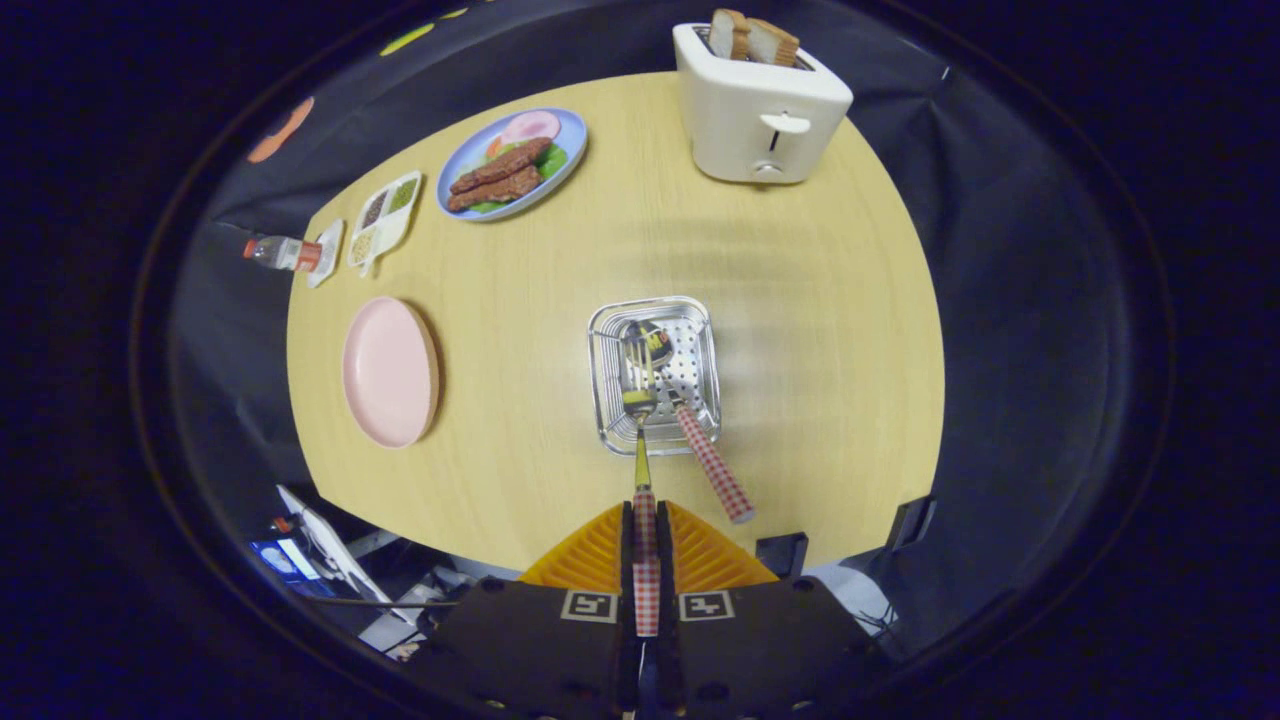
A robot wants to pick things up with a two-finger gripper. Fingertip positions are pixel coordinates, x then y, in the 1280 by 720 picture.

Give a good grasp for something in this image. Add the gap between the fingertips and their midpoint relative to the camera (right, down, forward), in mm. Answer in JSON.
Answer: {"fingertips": [[694, 511], [743, 445]], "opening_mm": 49, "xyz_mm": [35, 66, 151]}

